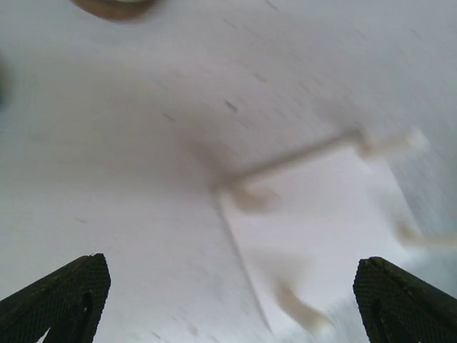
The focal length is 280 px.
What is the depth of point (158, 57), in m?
0.255
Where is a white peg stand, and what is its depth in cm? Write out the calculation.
Location: (333, 212)
Endpoints: (295, 160), (350, 296)
Apparent span = √((350 − 295)² + (296 − 160)²) = 147 px
Actual span ≈ 12.9 cm
Depth = focal length × actual span ÷ apparent span = 280 × 12.9 ÷ 147 = 24.6 cm
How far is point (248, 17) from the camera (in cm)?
27.9
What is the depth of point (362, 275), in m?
0.097
